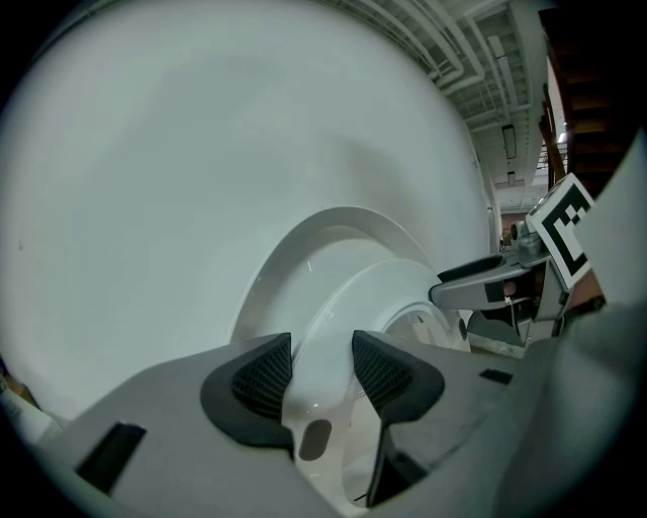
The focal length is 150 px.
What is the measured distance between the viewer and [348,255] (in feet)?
0.730

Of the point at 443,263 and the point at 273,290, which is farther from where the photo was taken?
the point at 443,263

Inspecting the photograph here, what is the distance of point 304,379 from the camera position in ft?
0.283

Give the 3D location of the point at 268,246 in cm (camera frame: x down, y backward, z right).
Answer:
(-1.6, -19.4, -7.0)

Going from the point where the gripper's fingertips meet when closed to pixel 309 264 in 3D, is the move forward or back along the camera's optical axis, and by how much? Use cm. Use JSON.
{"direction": "forward", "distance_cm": 8.4}

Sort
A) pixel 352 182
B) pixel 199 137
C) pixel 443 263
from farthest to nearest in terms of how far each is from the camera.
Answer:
1. pixel 443 263
2. pixel 352 182
3. pixel 199 137

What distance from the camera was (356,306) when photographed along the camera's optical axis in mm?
102

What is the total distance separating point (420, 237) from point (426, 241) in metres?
0.036

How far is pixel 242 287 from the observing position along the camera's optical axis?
0.174 meters

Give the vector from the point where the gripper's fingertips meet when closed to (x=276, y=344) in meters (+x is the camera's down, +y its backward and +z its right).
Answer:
(-0.007, 0.035, -0.033)

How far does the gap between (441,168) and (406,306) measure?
28.33 inches

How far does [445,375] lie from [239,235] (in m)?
0.220

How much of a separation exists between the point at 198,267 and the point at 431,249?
1.748 ft

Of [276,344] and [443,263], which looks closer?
[276,344]

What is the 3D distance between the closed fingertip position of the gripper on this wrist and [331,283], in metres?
0.094

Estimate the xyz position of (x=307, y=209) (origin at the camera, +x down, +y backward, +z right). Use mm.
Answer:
(-76, -229, -22)

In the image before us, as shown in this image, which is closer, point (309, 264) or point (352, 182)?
point (309, 264)

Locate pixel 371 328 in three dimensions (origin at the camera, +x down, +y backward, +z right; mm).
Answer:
(51, -103, 36)

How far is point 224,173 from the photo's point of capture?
0.177m

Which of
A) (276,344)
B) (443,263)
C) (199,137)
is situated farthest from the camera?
(443,263)

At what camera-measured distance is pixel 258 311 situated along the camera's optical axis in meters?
0.140

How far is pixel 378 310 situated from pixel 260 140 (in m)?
0.281

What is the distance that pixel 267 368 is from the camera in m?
0.065

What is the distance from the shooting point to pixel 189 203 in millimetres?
157

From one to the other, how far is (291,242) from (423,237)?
1.260 feet

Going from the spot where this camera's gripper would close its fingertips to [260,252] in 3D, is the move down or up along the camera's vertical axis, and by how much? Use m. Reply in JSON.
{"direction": "up", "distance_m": 0.062}

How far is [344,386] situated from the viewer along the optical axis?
3.55 inches
